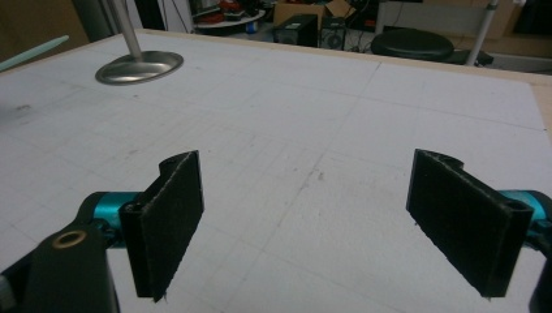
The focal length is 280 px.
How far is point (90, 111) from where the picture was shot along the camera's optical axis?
37.9cm

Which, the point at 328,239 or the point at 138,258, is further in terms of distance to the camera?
the point at 328,239

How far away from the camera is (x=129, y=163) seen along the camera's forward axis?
0.286 metres

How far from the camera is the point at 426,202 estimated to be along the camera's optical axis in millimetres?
94

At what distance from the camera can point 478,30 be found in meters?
1.591

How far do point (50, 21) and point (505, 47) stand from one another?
3007mm

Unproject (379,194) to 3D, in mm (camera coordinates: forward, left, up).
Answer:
(236, -86, -33)

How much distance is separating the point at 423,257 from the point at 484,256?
0.137 metres

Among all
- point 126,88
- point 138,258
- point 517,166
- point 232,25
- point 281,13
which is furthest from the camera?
point 232,25

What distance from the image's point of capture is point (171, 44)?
0.594m

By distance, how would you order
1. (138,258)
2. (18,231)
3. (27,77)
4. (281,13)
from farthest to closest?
(281,13), (27,77), (18,231), (138,258)

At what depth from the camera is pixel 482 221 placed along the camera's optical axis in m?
0.070

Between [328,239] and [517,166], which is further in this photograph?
[517,166]

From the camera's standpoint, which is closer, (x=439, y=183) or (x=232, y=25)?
(x=439, y=183)

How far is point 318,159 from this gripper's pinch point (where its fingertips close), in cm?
16.6

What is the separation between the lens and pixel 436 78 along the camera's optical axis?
401 millimetres

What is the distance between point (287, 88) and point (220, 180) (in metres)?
0.196

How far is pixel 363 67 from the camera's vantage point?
44.5 centimetres

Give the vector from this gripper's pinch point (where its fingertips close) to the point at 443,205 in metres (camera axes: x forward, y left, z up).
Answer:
(-0.027, -0.042, -0.008)

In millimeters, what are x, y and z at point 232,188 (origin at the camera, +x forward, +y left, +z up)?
(251, 38, -29)

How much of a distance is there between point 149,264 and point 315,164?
0.215 metres

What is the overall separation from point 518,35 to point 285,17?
6.106 ft

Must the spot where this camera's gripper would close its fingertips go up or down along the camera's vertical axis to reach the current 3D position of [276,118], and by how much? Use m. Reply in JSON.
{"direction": "up", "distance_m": 0.052}

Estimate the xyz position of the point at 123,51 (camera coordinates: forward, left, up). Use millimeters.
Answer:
(581, 316, 216)

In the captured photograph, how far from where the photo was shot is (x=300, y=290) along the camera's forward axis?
0.584 feet

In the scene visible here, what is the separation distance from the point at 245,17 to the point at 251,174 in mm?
3238

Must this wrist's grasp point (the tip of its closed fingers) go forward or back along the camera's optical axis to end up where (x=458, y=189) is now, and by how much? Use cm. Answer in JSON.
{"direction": "back", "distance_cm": 3.4}
